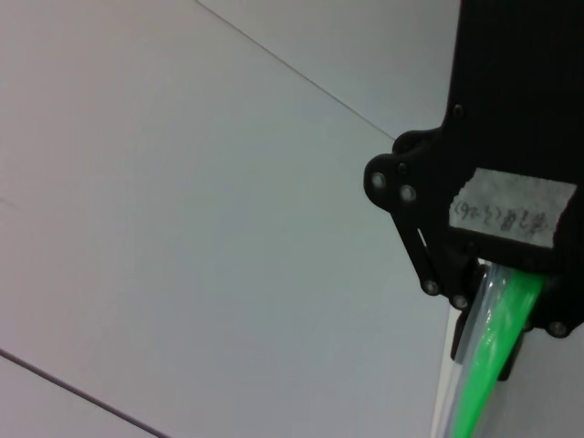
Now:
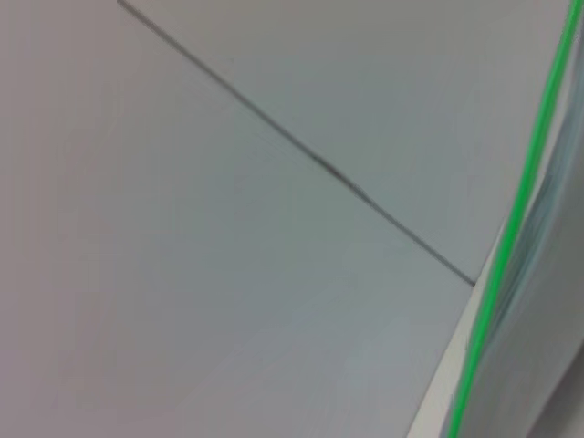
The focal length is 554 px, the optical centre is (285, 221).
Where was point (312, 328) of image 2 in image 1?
out of view
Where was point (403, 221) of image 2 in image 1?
out of view
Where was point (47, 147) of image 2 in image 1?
out of view
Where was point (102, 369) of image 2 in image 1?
out of view
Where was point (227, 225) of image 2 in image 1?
out of view
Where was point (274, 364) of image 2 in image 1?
out of view
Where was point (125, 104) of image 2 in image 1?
out of view
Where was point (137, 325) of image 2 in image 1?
out of view
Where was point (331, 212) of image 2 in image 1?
out of view
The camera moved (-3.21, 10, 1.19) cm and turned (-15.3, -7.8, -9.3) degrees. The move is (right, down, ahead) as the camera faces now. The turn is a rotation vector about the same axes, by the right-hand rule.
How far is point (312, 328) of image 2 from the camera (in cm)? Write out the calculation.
Match in image 1: out of view, so can't triangulate
Depth: about 37.0 cm
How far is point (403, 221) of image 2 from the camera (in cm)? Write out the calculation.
Match in image 1: out of view, so can't triangulate
Depth: about 39.8 cm
